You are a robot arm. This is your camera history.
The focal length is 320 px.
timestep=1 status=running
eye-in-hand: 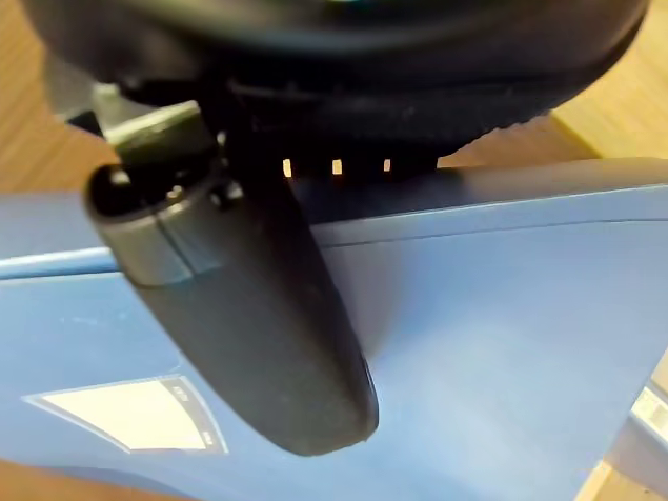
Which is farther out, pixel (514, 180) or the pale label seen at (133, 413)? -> pale label seen at (133, 413)
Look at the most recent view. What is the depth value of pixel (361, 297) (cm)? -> 8.9
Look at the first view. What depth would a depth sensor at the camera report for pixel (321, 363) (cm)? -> 6.7
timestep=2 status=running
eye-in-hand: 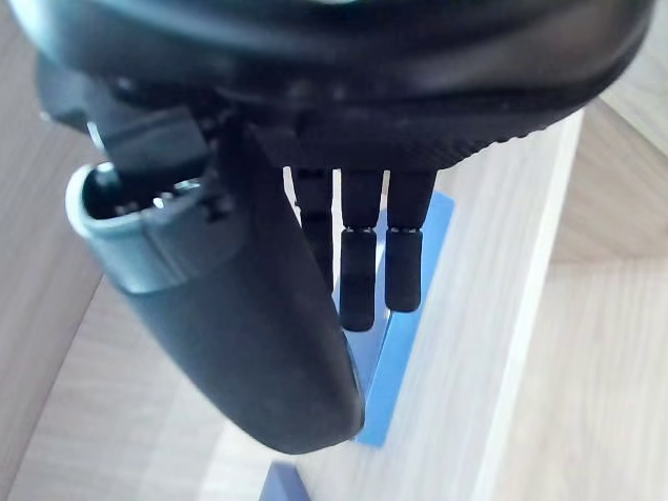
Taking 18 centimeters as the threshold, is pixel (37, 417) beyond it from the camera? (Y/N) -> Y
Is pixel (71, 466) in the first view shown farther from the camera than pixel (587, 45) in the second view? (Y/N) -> Y
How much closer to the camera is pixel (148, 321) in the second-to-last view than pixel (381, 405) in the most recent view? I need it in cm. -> 24.4
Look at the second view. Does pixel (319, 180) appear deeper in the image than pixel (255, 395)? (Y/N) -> Y
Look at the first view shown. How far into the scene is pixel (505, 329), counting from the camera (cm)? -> 9.6
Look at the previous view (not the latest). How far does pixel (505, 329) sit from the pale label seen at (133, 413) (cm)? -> 14.4
